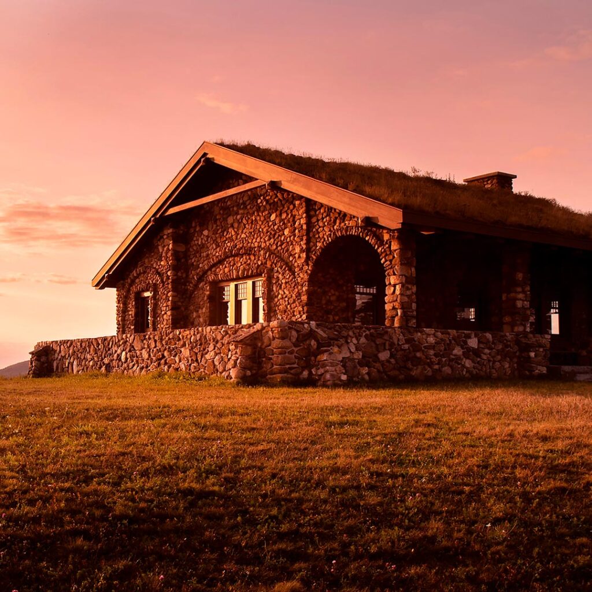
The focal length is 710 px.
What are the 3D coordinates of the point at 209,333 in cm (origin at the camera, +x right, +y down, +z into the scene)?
(-204, 88, 1684)

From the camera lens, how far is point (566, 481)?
8219 millimetres

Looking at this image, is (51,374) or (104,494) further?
(51,374)

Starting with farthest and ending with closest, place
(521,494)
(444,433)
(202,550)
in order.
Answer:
(444,433)
(521,494)
(202,550)

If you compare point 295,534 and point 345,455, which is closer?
point 295,534

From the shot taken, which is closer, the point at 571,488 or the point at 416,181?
the point at 571,488

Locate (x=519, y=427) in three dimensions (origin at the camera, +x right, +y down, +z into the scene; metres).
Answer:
(3.21, 1.89, 10.26)

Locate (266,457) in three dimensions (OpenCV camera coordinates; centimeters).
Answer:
(-34, 189, 838)

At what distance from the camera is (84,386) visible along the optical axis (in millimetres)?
17969

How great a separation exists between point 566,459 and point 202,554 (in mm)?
4862

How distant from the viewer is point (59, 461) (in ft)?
26.7

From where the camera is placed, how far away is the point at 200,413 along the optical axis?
36.3ft

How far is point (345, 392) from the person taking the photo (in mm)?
13836

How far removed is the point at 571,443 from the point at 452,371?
7736mm

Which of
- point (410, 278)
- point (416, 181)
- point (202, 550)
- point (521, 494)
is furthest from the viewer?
point (416, 181)

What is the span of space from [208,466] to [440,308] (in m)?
15.2

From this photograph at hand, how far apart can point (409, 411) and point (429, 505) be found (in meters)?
4.12

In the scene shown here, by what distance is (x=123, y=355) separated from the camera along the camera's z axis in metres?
21.0

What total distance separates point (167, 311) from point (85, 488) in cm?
1802

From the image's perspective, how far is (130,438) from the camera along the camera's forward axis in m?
9.20

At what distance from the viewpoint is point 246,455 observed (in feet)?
27.7

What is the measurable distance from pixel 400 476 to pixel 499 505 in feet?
3.74

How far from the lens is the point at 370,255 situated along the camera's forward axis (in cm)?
2122
